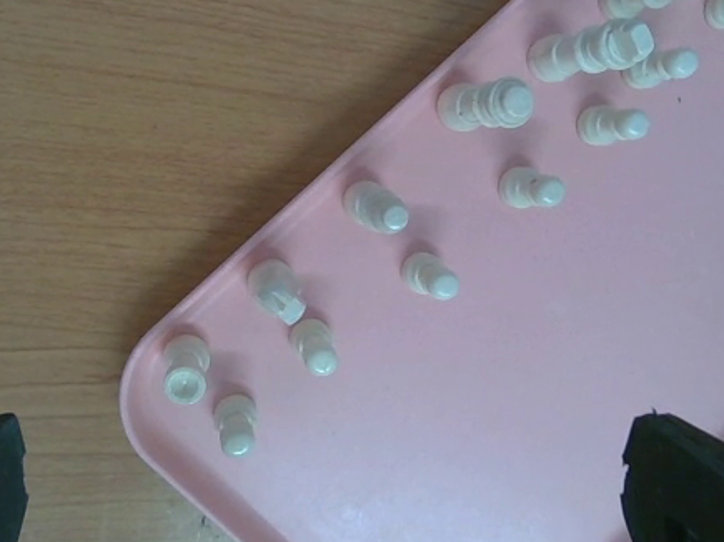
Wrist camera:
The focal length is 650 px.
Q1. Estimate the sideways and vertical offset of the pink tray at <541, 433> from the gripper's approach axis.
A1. Right by 0.09 metres, down by 0.12 metres.

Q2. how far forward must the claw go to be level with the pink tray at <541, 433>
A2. 0.14 metres.

